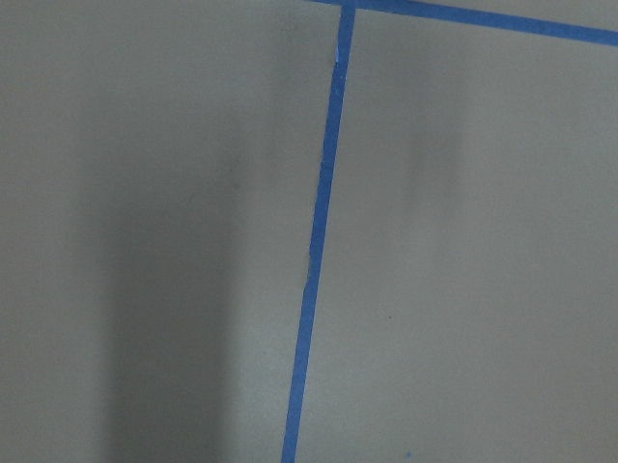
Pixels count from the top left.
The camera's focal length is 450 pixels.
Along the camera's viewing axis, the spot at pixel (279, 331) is 33 cm out.
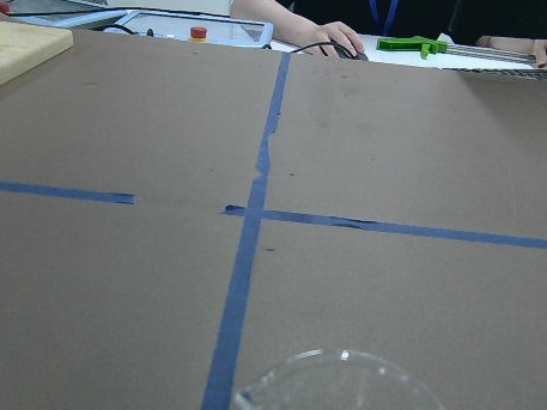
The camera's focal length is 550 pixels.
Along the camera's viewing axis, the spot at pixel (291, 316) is 25 cm out.
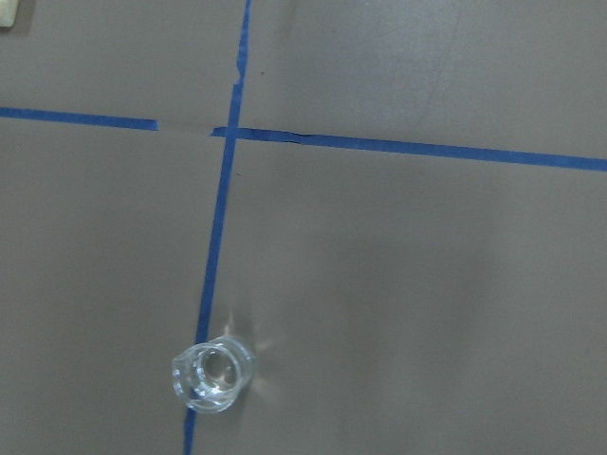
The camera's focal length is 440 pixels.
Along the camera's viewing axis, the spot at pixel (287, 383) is 37 cm out.
